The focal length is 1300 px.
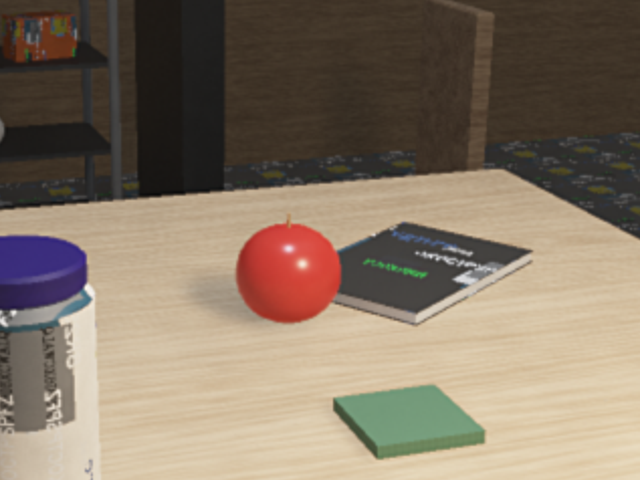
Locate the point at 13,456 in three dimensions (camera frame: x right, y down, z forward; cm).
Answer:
(-13.8, 9.7, 57.6)

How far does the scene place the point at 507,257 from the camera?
1.04 m

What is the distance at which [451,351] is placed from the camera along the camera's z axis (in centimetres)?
88.2

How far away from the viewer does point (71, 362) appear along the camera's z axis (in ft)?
1.89

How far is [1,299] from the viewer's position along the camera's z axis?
556 mm

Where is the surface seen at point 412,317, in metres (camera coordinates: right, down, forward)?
(0.066, 0.055, 0.927)

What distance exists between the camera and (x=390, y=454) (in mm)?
733

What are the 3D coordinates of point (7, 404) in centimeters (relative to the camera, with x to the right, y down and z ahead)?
(-13.8, 7.3, 56.8)

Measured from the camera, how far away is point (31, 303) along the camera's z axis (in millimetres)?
559

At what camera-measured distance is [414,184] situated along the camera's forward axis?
4.189ft

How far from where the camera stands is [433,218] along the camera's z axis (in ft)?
3.84

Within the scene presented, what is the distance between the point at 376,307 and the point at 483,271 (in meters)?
0.11

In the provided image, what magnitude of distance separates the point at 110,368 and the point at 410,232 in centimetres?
34.5

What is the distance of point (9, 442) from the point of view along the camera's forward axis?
57.4 cm
